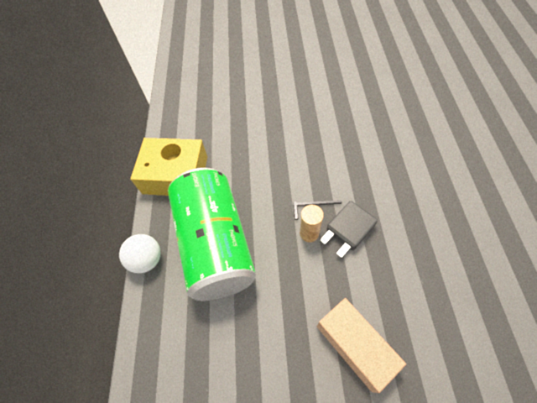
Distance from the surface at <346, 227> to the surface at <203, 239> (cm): 15.3
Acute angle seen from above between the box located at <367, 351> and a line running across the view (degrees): 51
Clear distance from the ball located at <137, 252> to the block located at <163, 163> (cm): 6.2
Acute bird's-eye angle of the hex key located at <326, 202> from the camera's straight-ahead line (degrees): 88
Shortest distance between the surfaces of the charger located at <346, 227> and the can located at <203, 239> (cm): 7.9
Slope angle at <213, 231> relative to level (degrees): 12
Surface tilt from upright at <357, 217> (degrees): 90
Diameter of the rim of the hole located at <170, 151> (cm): 2.5
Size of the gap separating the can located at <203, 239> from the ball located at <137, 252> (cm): 2.4
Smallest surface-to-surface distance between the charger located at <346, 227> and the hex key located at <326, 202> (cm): 0.7
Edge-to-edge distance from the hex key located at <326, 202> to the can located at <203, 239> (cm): 6.5
